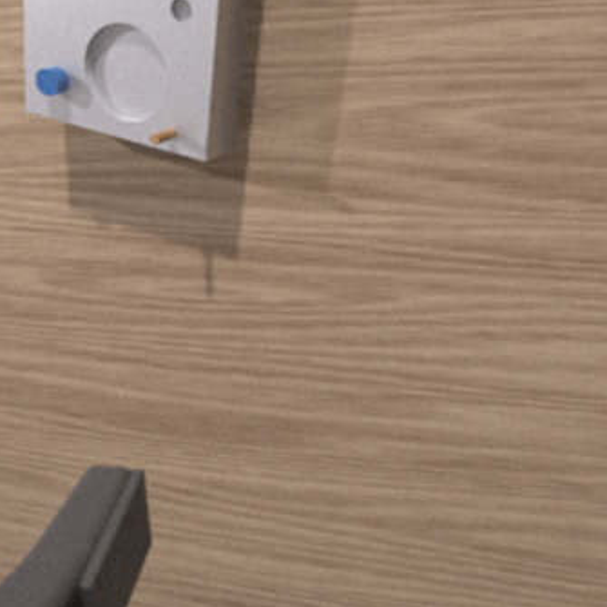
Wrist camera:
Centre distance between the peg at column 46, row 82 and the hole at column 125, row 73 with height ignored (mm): 40 mm
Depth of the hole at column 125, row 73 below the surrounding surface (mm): 5 mm
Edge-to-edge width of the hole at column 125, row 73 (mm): 47 mm
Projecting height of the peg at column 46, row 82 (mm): 9 mm
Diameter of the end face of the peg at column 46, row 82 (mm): 13 mm
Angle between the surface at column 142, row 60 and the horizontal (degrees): 0°
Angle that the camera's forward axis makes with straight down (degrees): 31°
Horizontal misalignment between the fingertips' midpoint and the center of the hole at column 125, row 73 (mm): 238 mm
